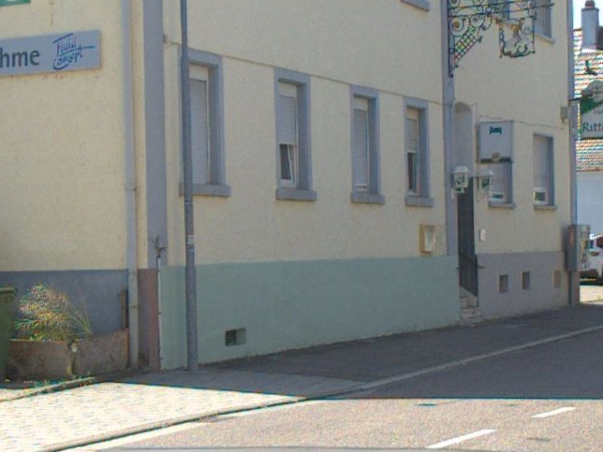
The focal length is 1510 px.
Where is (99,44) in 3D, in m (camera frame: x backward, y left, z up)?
(-18.75, 2.50, 2.14)

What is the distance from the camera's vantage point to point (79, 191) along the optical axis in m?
18.9

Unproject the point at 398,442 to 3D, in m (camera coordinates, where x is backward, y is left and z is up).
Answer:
(-11.82, -0.76, -1.61)

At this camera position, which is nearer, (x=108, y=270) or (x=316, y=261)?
(x=108, y=270)

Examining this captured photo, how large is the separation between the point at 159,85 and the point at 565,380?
601cm

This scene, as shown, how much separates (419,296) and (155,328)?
8.93 meters

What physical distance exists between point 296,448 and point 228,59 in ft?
32.0

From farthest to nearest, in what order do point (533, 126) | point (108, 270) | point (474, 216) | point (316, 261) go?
point (533, 126), point (474, 216), point (316, 261), point (108, 270)

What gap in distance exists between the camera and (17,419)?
14.3 metres

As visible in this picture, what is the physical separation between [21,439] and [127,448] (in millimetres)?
1086

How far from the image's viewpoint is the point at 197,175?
2004 centimetres

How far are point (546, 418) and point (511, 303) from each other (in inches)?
727

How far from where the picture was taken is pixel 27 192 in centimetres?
1921

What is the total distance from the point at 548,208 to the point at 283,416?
20741 millimetres

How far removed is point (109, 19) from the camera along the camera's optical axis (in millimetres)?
18702

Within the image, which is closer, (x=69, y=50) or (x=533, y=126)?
(x=69, y=50)

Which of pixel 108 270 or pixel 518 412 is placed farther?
pixel 108 270

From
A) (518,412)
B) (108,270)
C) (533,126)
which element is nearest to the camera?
(518,412)

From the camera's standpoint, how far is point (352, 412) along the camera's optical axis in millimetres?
14489

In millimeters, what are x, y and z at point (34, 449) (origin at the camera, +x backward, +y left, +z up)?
(-12214, 2169, -1734)

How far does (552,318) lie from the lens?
30209 mm

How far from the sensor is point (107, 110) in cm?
1871

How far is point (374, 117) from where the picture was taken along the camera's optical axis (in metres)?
25.2
